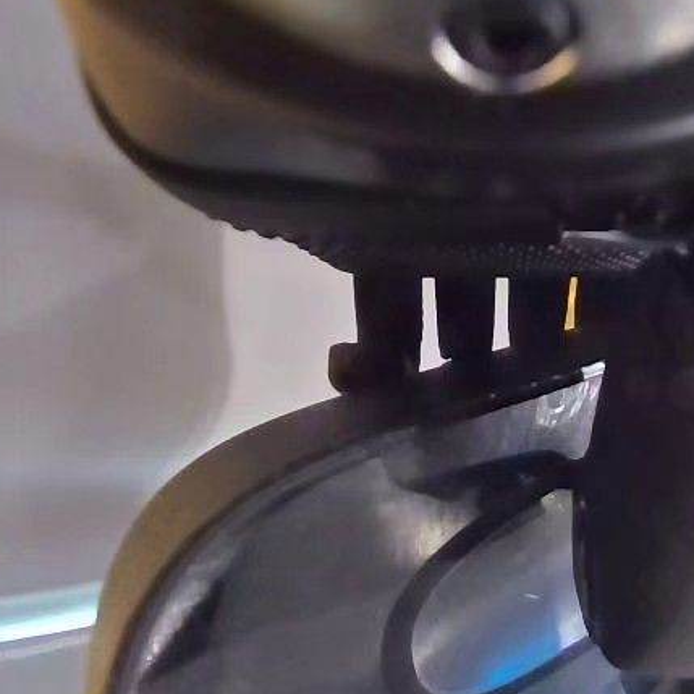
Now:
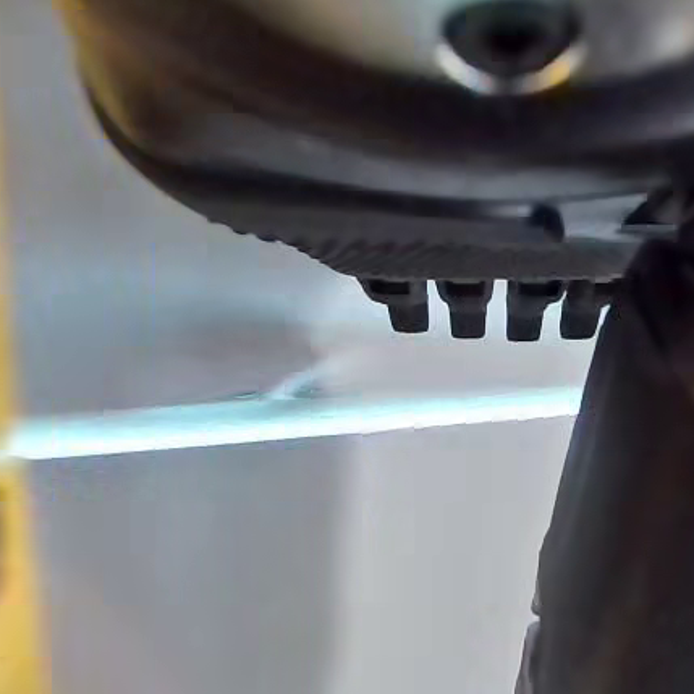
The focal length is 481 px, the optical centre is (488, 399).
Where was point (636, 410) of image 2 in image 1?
on the gripper
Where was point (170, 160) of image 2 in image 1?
on the gripper
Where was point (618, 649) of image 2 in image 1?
on the gripper
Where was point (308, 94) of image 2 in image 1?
on the gripper
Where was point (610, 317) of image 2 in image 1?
on the gripper
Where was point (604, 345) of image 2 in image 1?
on the gripper
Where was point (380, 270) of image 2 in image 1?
on the gripper
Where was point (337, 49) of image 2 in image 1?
on the gripper
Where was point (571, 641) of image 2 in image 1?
on the gripper
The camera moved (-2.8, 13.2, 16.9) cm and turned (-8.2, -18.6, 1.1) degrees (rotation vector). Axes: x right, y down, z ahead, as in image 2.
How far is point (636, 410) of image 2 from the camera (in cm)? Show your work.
Same point in image 1: it moves with the camera, so can't triangulate
Depth: about 5.5 cm
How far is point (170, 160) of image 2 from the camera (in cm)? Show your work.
Same point in image 1: it moves with the camera, so can't triangulate
Depth: about 5.0 cm
